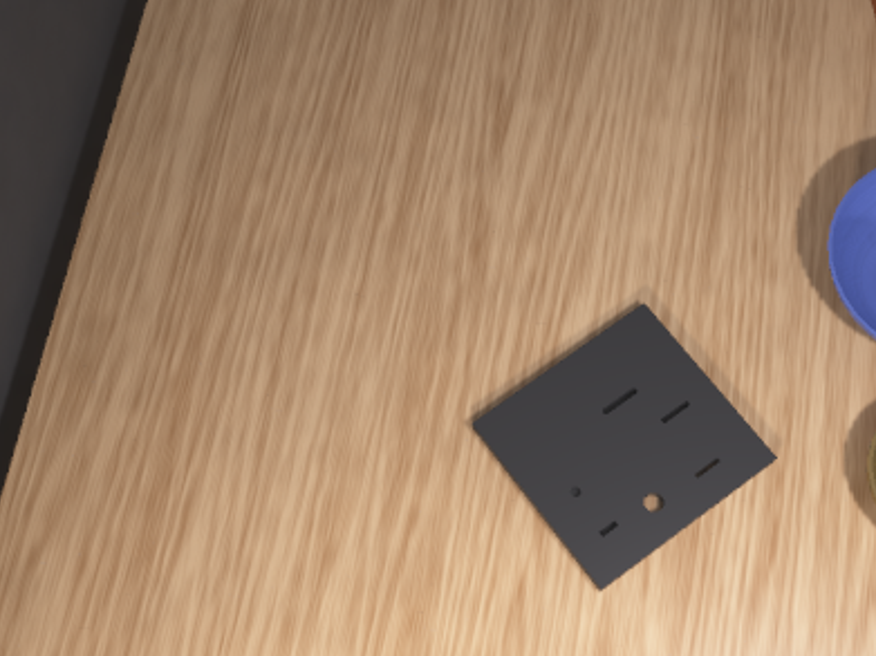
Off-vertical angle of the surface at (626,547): 90 deg
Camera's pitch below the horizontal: 67 deg
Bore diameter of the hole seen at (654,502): 1.6 cm
